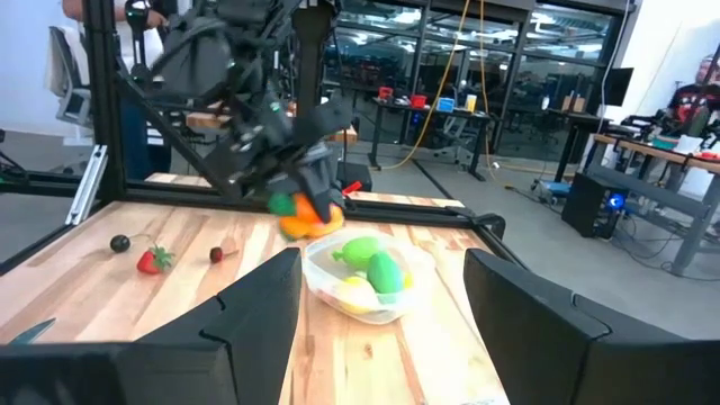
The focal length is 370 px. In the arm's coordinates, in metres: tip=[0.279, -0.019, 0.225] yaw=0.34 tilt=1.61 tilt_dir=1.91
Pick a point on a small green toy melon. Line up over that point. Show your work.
Small green toy melon: pixel (356, 253)
Spot straight below the gripper: below the image
Error right in the image ≈ 0.010 m
Error up in the image ≈ 0.382 m
Image right, in the arm's axes = (cos(yaw), sin(yaw)) = (cos(0.34), sin(0.34)) = (0.943, 0.333)
Image up, in the arm's axes = (-sin(yaw), cos(yaw)) = (-0.333, 0.943)
Move = error right × image right + error up × image up = 0.010 × (0.943, 0.333) + 0.382 × (-0.333, 0.943) = (-0.118, 0.364) m
Goal = tip + move = (0.279, -0.019) + (-0.118, 0.364) = (0.161, 0.345) m
Length of the move = √((-0.118)² + 0.364²) = 0.383 m
Lined up before the move (within 0.02 m)? 0.383 ≥ 0.02, so no
